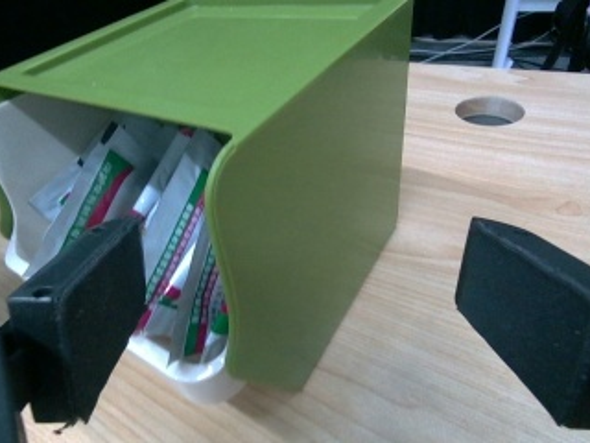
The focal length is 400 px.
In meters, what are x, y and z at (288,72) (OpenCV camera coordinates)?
(-0.002, -0.044, 0.119)

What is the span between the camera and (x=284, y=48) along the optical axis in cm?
14.4

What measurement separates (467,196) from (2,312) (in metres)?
0.294

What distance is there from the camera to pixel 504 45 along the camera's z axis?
159.4 cm

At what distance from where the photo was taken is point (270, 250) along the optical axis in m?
0.116

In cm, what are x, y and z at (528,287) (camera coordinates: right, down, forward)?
(4.3, 1.2, 7.8)

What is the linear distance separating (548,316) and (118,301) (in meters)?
0.079

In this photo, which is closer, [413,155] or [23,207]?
[23,207]

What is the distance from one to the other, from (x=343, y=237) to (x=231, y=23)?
0.113 m

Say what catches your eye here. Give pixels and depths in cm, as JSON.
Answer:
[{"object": "green wall", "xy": [305, 202], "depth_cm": 12.7}, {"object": "packets", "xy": [176, 229], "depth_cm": 12.8}]

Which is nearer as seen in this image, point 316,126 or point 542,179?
point 316,126

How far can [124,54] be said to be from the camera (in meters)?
0.167

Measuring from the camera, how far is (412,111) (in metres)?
0.349

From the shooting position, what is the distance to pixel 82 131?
18.4 cm

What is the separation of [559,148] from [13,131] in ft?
1.069

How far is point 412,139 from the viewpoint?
317 millimetres

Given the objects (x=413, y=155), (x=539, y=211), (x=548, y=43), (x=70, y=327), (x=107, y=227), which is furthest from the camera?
(x=548, y=43)

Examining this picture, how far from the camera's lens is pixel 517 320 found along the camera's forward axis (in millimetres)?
81
